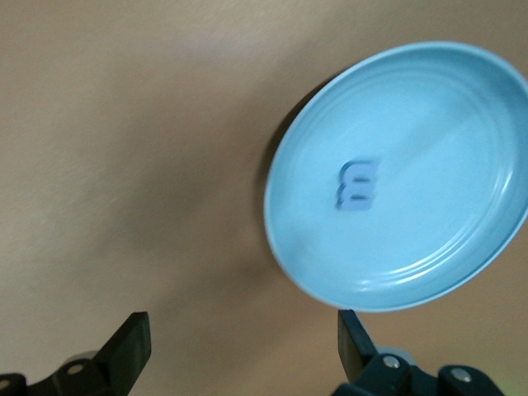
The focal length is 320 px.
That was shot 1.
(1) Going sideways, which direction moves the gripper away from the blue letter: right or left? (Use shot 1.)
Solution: Left.
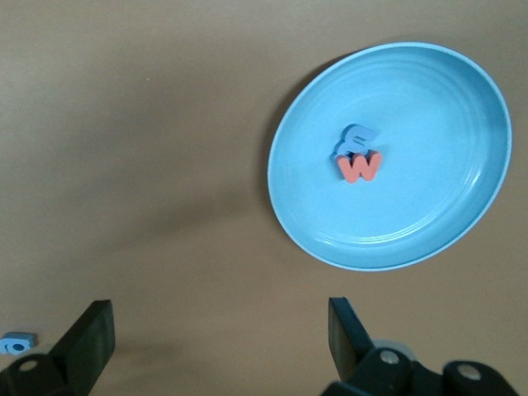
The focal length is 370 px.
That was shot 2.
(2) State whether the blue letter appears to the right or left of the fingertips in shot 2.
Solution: Right.
